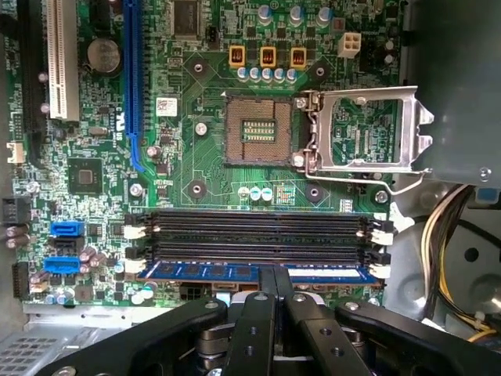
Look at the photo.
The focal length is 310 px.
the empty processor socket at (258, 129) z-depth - 0.19 m.
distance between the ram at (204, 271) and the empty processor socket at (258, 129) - 0.09 m.
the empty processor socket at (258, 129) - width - 0.04 m.
